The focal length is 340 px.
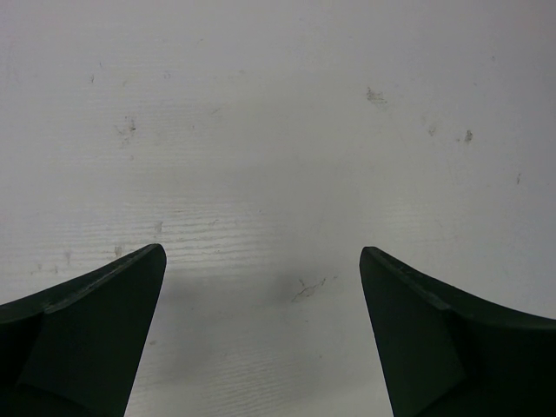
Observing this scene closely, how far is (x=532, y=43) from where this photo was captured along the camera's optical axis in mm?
335

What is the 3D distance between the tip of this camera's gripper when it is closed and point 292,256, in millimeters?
96

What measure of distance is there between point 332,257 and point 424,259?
78mm

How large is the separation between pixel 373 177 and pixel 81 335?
23.0 cm

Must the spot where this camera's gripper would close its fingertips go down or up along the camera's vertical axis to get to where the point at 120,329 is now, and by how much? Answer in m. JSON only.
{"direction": "down", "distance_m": 0.020}

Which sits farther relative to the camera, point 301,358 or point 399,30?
point 399,30

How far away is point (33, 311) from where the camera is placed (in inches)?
2.99

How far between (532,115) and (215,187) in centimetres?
30.6

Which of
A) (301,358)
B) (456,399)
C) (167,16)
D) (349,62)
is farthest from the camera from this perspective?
(349,62)

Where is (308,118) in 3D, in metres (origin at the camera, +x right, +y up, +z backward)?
(0.027, 0.074, -0.265)

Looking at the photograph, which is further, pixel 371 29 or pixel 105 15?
pixel 371 29

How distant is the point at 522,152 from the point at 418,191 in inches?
4.76

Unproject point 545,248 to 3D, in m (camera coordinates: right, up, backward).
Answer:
(0.237, -0.030, -0.294)

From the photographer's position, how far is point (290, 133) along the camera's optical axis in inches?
10.19

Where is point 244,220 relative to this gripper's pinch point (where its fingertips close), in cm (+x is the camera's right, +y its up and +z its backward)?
(-1.5, 1.2, -9.0)

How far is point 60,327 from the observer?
3.05 inches

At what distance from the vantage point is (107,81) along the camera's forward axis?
235 millimetres

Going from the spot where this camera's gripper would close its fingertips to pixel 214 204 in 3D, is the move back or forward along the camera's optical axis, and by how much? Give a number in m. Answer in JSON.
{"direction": "forward", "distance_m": 0.087}

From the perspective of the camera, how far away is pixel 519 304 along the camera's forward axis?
10.97 inches

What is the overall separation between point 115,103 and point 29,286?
0.13 metres

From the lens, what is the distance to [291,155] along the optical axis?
25.6 cm

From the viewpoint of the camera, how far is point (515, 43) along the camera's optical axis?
1.083 ft

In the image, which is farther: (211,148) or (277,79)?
(277,79)

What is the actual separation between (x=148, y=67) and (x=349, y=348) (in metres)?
0.25

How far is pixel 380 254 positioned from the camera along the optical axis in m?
0.13

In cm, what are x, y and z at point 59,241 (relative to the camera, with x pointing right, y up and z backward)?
(-13.5, -1.7, -21.2)

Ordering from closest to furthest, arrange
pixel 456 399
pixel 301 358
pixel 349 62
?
1. pixel 456 399
2. pixel 301 358
3. pixel 349 62
